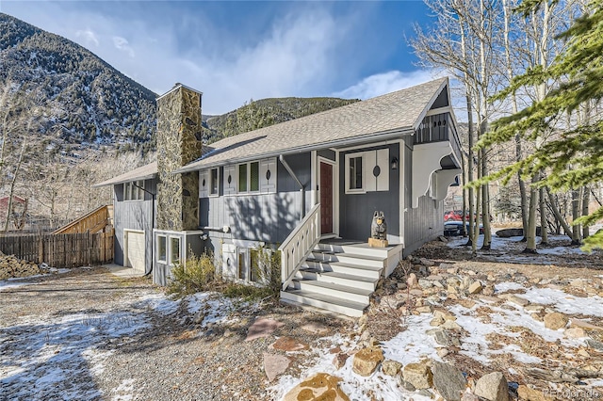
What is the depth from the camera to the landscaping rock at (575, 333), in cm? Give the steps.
Edges: (564, 333), (586, 333)
Physical span across the view ≈ 29.2 cm
Apparent span = 586 − 564 = 22 px
Focal length ≈ 260 px
Distance from the camera = focal length × physical span / apparent span = 260 × 29.2 / 22 = 345.1 cm
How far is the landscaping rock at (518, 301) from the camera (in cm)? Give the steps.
Edges: (508, 297), (529, 304)
Physical span across the view ≈ 39.0 cm
Apparent span = √((529 − 508)² + (304 − 297)²) = 22 px
Distance from the camera = focal length × physical span / apparent span = 260 × 39.0 / 22 = 460.9 cm
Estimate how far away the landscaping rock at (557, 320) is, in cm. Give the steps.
Edges: (543, 320), (568, 320)
Physical span across the view ≈ 35.8 cm
Apparent span = 568 − 543 = 25 px
Distance from the camera = focal length × physical span / apparent span = 260 × 35.8 / 25 = 372.3 cm
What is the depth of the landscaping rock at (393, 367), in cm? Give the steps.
Edges: (381, 366), (402, 366)
Physical span across the view ≈ 26.1 cm
Apparent span = 402 − 381 = 21 px
Distance from the camera = focal length × physical span / apparent span = 260 × 26.1 / 21 = 323.1 cm
